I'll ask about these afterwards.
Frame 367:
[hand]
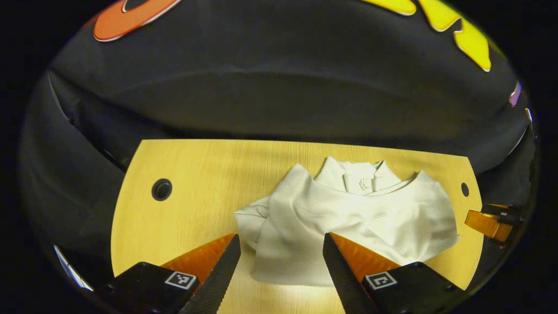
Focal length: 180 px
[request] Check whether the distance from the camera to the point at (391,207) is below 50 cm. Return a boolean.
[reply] true
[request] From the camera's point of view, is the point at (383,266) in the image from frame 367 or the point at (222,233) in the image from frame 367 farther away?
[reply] Farther: the point at (222,233) in the image from frame 367
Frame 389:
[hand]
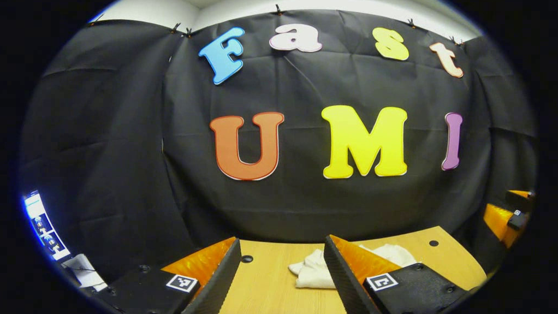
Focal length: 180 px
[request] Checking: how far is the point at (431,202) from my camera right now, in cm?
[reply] 61.4 cm from the camera.
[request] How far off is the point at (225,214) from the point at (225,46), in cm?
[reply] The distance is about 98.7 cm.
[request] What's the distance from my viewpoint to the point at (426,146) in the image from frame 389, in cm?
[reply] Close to 61.4 cm.
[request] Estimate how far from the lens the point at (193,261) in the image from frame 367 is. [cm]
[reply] It's about 8.4 cm away.
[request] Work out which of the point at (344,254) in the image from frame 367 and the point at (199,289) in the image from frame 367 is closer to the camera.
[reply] The point at (199,289) in the image from frame 367 is closer to the camera.
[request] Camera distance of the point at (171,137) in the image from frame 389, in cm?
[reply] It's about 71.0 cm away.
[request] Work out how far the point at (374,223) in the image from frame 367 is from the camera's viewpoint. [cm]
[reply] It's 26.5 cm away.
